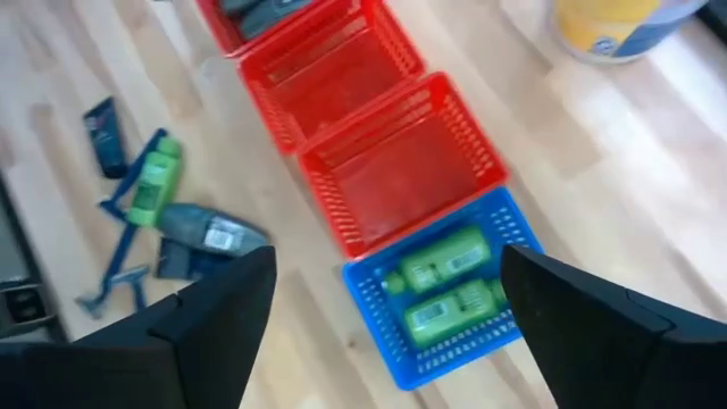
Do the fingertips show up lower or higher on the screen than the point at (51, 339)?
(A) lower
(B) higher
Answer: B
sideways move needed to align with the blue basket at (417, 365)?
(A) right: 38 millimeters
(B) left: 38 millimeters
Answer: A
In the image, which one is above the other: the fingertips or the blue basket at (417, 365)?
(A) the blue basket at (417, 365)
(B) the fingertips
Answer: B
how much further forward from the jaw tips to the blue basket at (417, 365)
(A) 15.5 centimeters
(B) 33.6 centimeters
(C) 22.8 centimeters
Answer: A
